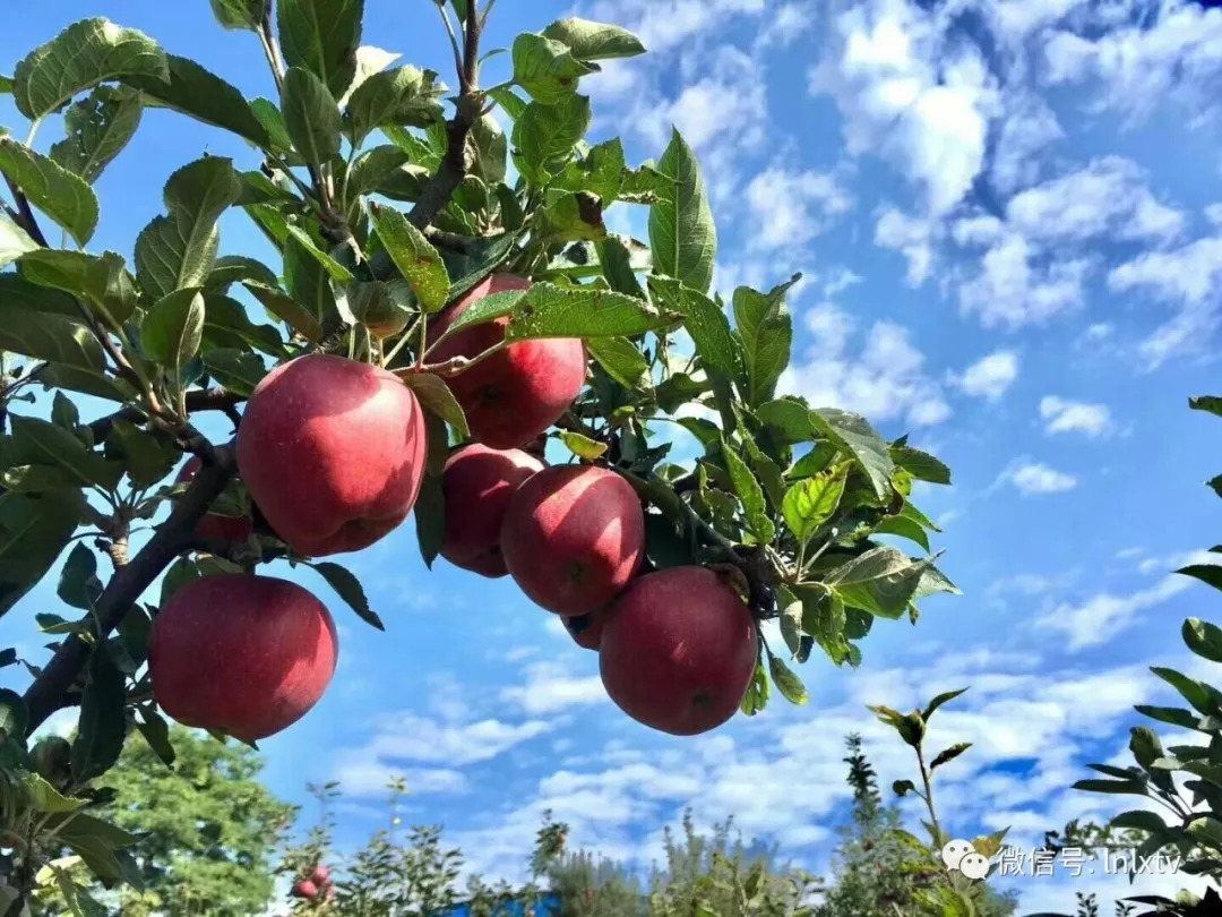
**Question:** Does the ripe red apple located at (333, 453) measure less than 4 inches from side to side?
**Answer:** yep

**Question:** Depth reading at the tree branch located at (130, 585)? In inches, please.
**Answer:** 25.3 inches

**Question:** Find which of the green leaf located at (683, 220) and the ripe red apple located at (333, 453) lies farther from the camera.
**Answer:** the green leaf

